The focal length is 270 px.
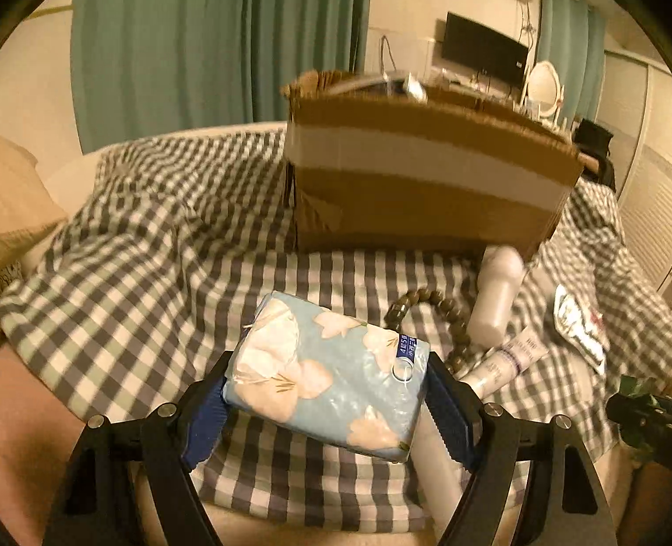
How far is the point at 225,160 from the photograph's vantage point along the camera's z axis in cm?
37.2

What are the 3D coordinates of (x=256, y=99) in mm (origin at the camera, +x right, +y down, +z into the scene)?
(-610, -1375, 1750)

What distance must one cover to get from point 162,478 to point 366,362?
0.255 ft

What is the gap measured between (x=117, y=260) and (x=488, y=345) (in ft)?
0.92

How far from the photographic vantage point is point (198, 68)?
985 millimetres

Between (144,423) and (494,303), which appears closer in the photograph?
(144,423)

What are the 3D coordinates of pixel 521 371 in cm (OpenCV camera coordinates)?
(14.2, 7.3, 16.2)

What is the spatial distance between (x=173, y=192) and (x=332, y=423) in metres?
0.31

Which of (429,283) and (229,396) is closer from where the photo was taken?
(229,396)

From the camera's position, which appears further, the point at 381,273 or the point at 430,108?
the point at 381,273

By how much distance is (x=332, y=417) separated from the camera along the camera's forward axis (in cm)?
8.3

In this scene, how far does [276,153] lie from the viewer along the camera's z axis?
40.1 centimetres

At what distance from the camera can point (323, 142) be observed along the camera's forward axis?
157mm

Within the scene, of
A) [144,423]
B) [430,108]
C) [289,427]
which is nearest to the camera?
[144,423]

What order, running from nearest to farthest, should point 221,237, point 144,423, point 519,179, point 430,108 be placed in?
point 144,423 < point 430,108 < point 519,179 < point 221,237

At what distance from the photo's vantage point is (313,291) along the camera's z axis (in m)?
0.21

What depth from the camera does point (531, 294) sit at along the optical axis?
22.9cm

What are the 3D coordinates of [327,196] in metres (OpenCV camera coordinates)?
(-0.006, -0.054, 0.186)

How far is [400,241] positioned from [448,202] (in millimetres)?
53

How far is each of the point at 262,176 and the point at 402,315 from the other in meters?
0.26

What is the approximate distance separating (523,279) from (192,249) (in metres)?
0.33

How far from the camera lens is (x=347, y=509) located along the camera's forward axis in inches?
3.94

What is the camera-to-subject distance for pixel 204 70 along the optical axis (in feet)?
3.57
